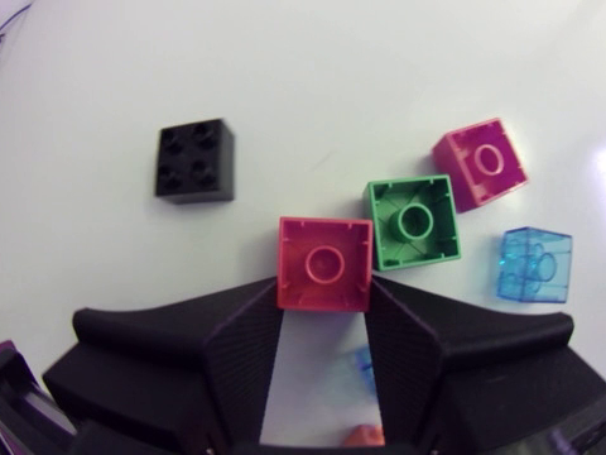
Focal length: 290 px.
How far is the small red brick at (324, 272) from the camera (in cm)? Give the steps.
Actual span ≈ 3.2 cm
Endpoints: (323, 310), (326, 219)
Apparent span = √((326 - 323)² + (310 - 219)²) = 91 px
Distance from the camera = focal length × actual span / apparent span = 290 × 3.2 / 91 = 10.2 cm
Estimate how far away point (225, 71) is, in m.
0.13
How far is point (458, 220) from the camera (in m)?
0.12
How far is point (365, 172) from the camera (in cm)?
12.3
